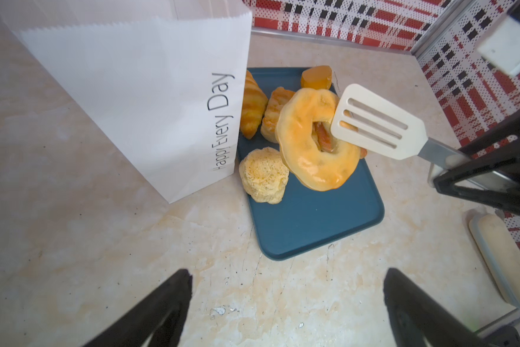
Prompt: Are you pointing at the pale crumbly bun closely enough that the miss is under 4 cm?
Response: no

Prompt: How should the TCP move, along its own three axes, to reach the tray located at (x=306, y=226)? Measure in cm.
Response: right by 3.8 cm / down by 16.5 cm / forward by 21.8 cm

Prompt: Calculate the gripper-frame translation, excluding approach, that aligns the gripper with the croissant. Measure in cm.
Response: left by 6.0 cm / up by 1.1 cm

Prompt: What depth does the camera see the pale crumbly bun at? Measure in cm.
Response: 32.0 cm

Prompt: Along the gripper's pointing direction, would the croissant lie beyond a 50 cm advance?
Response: no

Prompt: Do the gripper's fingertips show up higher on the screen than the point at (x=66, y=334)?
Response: yes

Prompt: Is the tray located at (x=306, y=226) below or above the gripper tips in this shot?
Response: above

